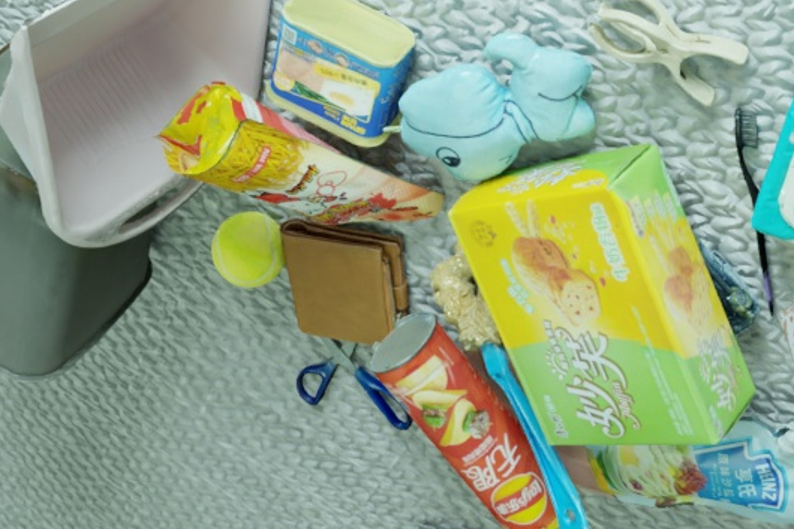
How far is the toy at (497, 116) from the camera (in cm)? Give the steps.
Edge pixels: (405, 144), (591, 64)
Actual span ≈ 14.4 cm
Span in pixels = √((591 - 405)² + (144 - 64)²) = 202 px
Focal length ≈ 1370 px
Distance from the camera = focal length · actual span / span in pixels = 1370 · 14.4 / 202 = 97.7 cm
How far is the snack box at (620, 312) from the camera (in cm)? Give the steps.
Edge pixels: (543, 163), (667, 444)
Actual span ≈ 22.4 cm
Span in pixels = √((667 - 543)² + (444 - 163)²) = 307 px
Distance from the camera = focal length · actual span / span in pixels = 1370 · 22.4 / 307 = 100.0 cm
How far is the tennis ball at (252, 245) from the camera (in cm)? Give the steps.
Edge pixels: (249, 211), (249, 289)
Actual span ≈ 6.8 cm
Span in pixels = 289 - 211 = 78 px
Distance from the camera = focal length · actual span / span in pixels = 1370 · 6.8 / 78 = 119.4 cm
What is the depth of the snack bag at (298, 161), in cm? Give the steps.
Edge pixels: (192, 95), (432, 218)
Actual span ≈ 20.6 cm
Span in pixels = √((432 - 192)² + (218 - 95)²) = 270 px
Distance from the camera = focal length · actual span / span in pixels = 1370 · 20.6 / 270 = 104.5 cm
